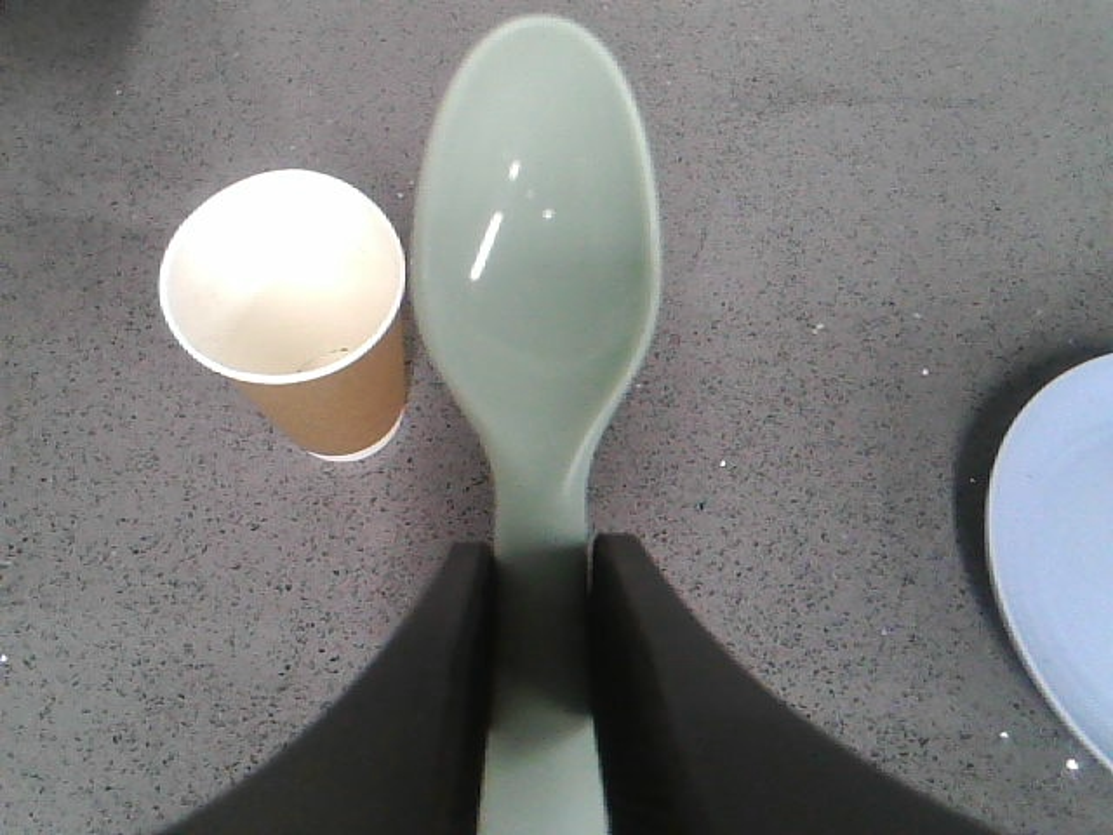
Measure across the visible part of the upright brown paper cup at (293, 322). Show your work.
Actual size ≈ 8.5 cm
Opposite edges: (238, 389), (384, 214)
Size in the image = √((384 − 238)² + (389 − 214)²) = 228 px
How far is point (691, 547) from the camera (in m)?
0.408
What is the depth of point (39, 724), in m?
0.367
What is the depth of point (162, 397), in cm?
43.3
